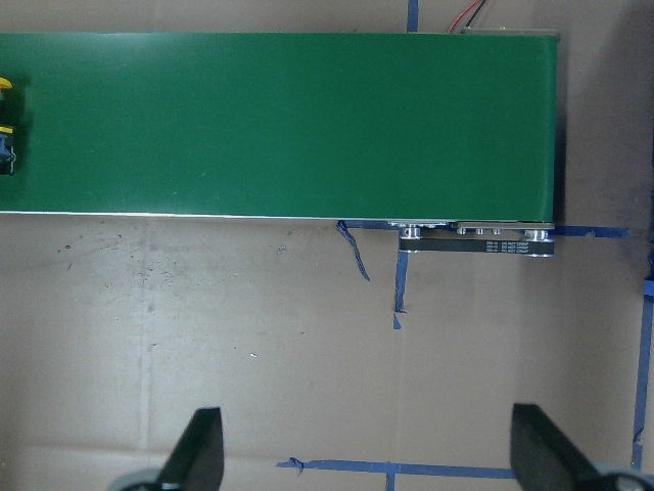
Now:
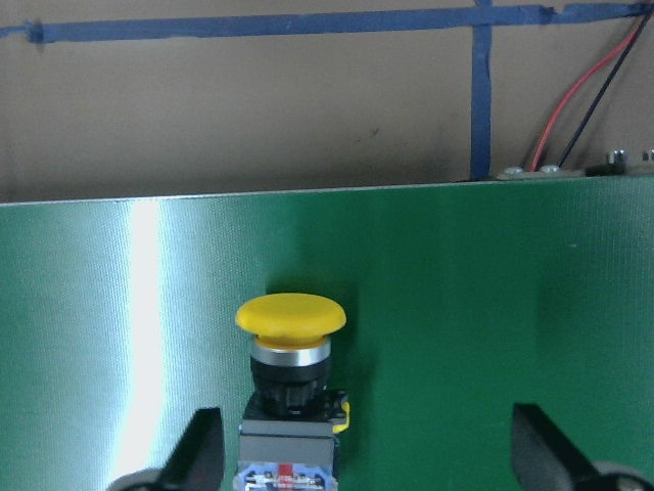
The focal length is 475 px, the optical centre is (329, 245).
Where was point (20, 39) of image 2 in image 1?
out of view
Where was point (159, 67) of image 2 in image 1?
out of view
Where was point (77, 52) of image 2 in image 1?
out of view
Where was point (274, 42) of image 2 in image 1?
out of view
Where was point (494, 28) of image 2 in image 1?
out of view
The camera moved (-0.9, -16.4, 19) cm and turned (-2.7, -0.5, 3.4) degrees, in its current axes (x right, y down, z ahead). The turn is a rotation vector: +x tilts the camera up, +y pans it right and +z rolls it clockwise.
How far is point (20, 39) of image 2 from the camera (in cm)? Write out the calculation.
In image 1: out of view, so can't triangulate
Estimated depth: about 25.3 cm
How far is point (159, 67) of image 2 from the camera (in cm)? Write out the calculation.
In image 1: out of view, so can't triangulate
Estimated depth: about 25.2 cm
